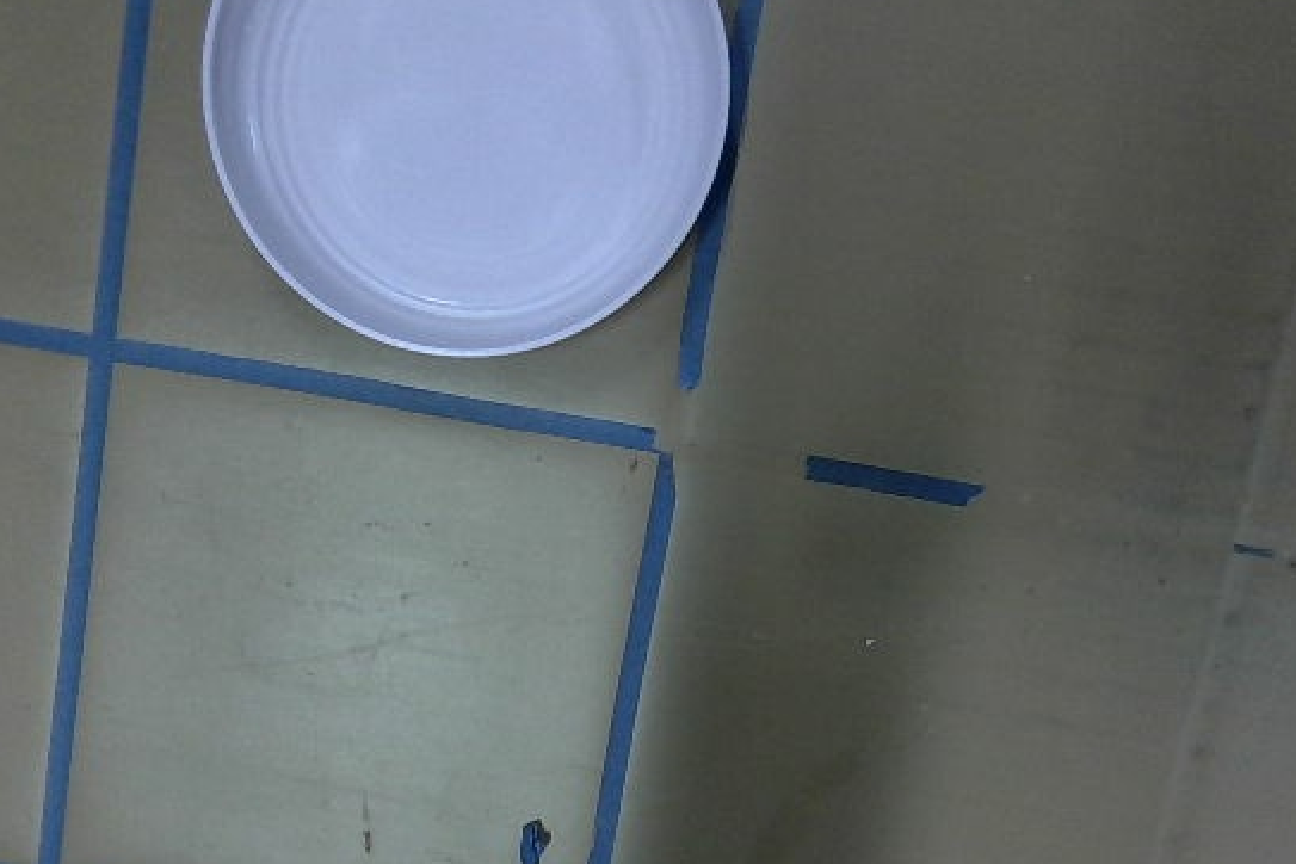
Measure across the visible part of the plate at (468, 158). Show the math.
True size: about 19.2 cm
Edges: (216, 162), (717, 162)
Size in the image = 717 - 216 = 501 px
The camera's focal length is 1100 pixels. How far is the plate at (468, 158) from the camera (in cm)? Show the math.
Distance from the camera = focal length * true size / size in the image = 1100 * 19.2 / 501 = 42.2 cm
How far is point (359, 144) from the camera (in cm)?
44.0
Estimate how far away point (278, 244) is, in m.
0.432
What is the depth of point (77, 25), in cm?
44.1
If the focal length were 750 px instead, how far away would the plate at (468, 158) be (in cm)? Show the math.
Distance from the camera = focal length * true size / size in the image = 750 * 19.2 / 501 = 28.7 cm
